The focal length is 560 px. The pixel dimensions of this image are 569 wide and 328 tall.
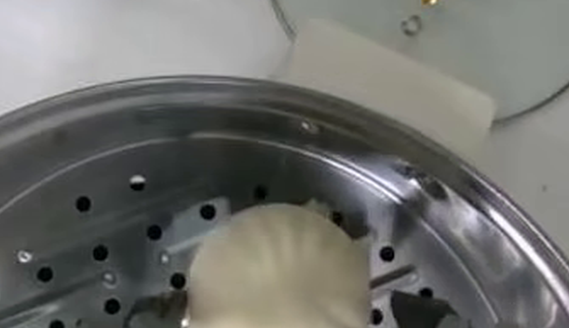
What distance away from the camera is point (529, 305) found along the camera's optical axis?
0.714ft

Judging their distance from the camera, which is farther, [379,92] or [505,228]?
[379,92]

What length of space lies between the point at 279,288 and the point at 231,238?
2.6 cm

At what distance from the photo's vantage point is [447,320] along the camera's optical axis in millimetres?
191

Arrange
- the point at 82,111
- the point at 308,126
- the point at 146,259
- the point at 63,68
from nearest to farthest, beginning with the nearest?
the point at 82,111, the point at 308,126, the point at 146,259, the point at 63,68

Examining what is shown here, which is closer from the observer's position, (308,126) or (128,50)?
(308,126)

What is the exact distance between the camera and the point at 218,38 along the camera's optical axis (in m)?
0.408

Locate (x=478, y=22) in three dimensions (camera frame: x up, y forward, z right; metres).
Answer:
(0.105, 0.425, 0.143)

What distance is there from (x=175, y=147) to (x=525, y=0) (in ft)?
1.043

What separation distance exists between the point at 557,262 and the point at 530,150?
0.254 m

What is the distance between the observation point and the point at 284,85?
18.1cm

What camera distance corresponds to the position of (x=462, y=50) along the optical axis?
420 millimetres

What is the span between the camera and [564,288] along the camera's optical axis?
7.13 inches

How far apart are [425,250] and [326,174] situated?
2.12 inches

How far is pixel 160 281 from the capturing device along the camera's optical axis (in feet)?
0.774

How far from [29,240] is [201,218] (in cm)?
7.2

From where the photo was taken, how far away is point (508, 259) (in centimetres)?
19.6

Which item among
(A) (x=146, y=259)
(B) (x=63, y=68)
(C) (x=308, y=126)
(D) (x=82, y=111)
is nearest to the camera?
(D) (x=82, y=111)

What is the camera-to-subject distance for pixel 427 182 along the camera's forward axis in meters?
0.199

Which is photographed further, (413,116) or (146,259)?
(146,259)

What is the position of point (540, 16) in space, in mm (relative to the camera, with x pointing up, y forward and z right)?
(111, 431, 193)

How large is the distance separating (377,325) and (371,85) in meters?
0.104

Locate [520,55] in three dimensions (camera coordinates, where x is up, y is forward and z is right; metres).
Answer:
(0.080, 0.425, 0.175)
